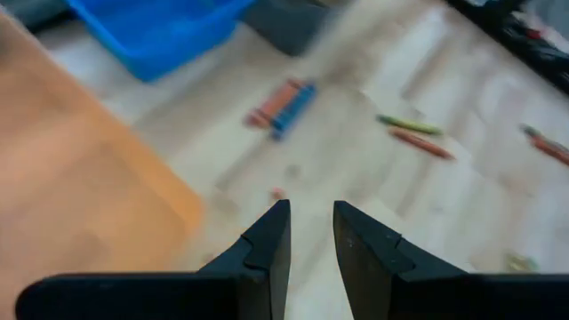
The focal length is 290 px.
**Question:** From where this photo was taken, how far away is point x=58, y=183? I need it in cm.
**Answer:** 23.6 centimeters from the camera.

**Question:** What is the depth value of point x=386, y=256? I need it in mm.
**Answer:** Roughly 65 millimeters from the viewpoint.

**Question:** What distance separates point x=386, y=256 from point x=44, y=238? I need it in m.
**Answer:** They're about 0.262 meters apart.

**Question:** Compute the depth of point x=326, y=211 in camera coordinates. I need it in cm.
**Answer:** It's about 29.4 centimeters away.

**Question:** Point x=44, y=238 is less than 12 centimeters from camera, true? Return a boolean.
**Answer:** false

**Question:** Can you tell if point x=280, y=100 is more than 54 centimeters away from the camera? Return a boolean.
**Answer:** false

